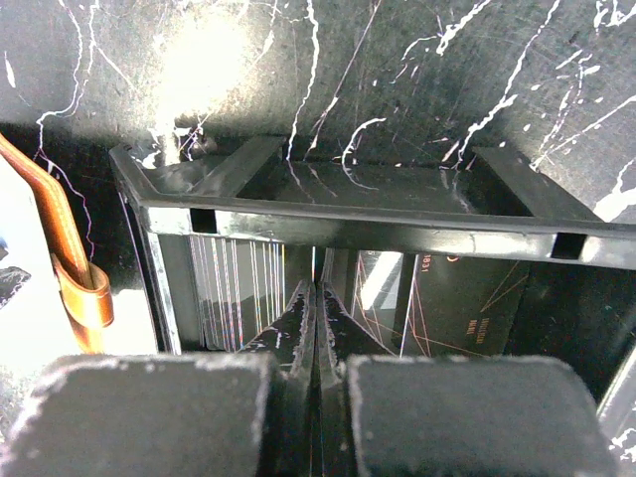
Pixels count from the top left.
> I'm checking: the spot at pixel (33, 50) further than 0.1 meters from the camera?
Yes.
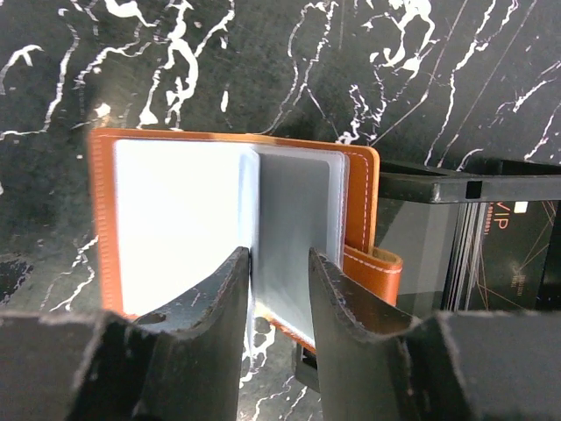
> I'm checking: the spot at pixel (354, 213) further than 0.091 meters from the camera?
Yes.
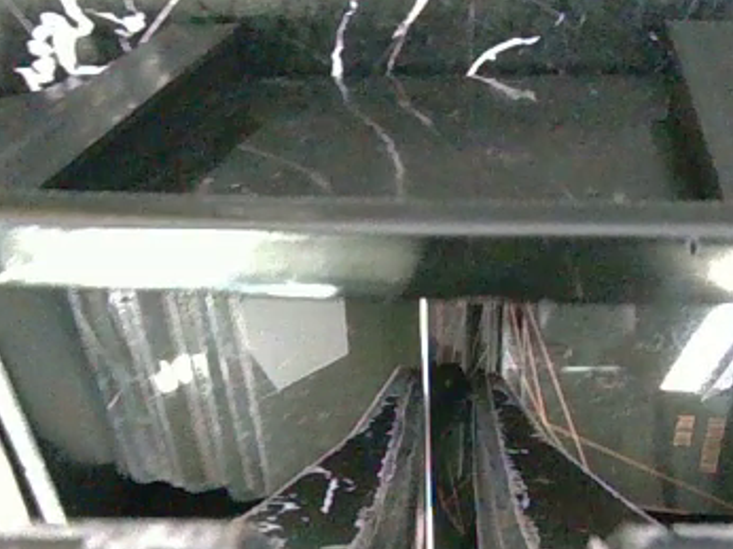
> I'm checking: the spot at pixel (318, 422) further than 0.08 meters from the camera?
Yes.
